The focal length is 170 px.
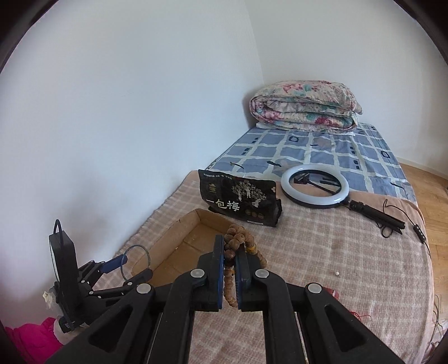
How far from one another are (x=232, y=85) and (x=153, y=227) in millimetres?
912

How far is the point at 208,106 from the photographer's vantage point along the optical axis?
77.5cm

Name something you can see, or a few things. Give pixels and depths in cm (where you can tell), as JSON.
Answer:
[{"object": "long brown bead necklace", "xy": [237, 238]}, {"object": "ring light", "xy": [315, 187]}, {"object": "bangle", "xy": [137, 247]}, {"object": "box", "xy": [179, 224], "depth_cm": 46.5}, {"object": "folded floral quilt", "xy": [305, 109], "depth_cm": 90.8}]

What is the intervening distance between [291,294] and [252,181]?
1.170ft

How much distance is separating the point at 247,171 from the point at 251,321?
0.579m

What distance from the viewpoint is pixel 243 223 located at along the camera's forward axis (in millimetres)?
495

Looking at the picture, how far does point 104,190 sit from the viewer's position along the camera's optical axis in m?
0.436

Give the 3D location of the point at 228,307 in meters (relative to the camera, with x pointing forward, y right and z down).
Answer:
(0.312, 0.006, 0.240)

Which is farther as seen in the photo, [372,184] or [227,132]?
[227,132]

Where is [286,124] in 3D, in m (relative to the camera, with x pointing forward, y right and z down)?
(1.027, 0.401, -0.463)

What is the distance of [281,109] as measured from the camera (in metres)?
0.977

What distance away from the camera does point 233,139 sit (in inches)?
40.76

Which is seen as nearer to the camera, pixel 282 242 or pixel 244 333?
pixel 244 333

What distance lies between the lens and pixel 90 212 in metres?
0.401

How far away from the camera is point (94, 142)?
0.373m

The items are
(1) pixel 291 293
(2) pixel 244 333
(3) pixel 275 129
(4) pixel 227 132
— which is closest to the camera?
(1) pixel 291 293

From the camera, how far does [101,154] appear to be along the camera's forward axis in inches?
15.92

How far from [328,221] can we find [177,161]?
23.42 inches
